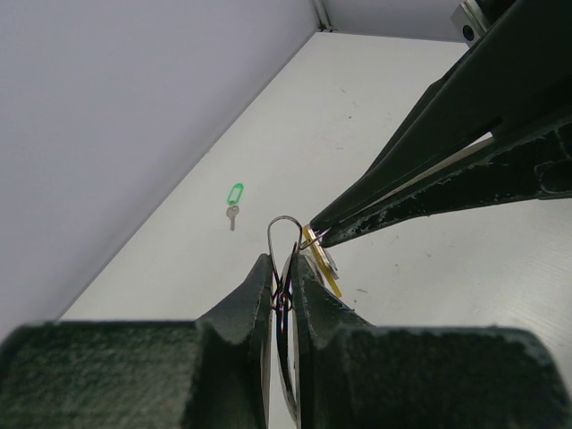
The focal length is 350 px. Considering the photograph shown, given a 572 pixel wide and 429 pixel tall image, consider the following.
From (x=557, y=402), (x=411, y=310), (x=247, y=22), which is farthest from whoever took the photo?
(x=247, y=22)

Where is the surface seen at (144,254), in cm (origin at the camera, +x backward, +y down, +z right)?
(-67.7, 7.0, -27.5)

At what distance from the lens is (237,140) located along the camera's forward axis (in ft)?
2.45

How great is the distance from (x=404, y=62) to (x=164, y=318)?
25.10 inches

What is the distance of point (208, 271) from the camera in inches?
23.25

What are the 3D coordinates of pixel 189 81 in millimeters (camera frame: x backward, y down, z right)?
(-708, -277, -198)

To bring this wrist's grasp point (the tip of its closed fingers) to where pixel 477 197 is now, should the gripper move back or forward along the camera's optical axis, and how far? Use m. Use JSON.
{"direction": "back", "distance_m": 0.054}

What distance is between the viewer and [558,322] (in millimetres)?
363

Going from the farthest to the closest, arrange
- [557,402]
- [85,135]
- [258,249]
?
1. [85,135]
2. [258,249]
3. [557,402]

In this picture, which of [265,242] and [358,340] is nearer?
[358,340]

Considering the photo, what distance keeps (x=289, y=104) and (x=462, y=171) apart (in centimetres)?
68.7

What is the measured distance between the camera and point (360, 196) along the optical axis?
0.12 m

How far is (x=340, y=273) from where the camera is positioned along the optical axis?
492 mm

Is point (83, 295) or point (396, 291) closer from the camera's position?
point (396, 291)

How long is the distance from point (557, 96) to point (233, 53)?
2.532 feet

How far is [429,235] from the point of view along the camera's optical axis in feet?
1.54

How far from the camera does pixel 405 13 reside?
723 mm

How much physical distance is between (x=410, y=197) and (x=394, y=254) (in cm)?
38.6

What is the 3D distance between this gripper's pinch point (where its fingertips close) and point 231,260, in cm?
44.7

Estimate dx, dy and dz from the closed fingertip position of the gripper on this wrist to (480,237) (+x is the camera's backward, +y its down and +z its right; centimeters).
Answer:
(-29.1, 0.6, 24.5)

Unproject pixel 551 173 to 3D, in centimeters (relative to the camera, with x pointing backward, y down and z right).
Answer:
(-8.2, -1.0, 6.3)

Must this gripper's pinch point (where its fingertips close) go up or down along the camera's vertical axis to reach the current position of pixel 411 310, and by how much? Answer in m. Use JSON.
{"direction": "down", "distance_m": 0.095}

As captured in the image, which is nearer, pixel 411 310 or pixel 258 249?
pixel 411 310

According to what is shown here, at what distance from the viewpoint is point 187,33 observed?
0.67 meters

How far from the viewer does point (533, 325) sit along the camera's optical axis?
370 mm

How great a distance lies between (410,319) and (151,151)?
0.57 m
